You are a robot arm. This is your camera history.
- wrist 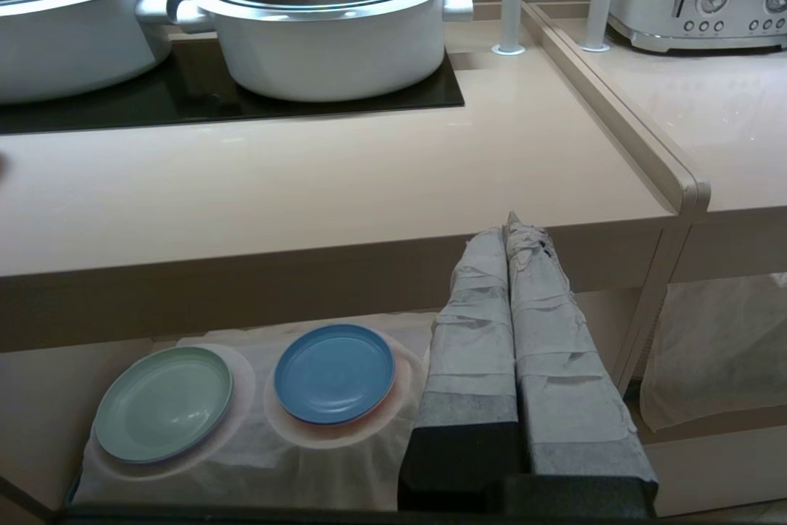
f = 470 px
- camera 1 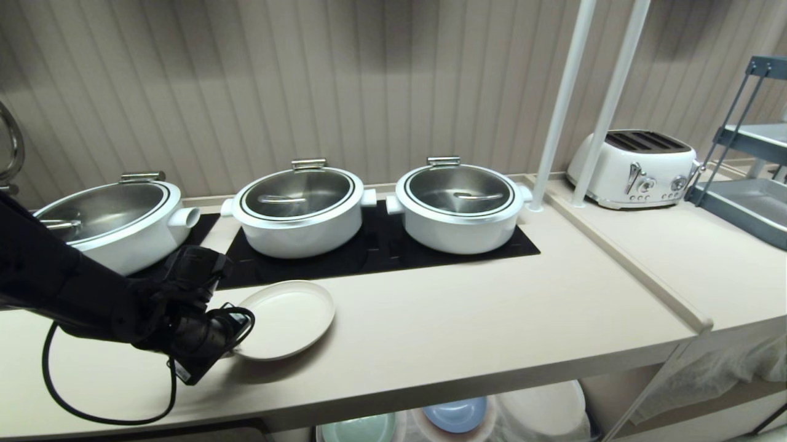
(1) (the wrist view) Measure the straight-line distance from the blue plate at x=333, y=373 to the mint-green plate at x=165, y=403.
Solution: 264mm
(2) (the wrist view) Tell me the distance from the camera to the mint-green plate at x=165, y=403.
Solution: 739mm
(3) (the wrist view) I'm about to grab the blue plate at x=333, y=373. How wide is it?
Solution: 188mm
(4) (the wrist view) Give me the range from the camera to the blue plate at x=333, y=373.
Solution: 776mm
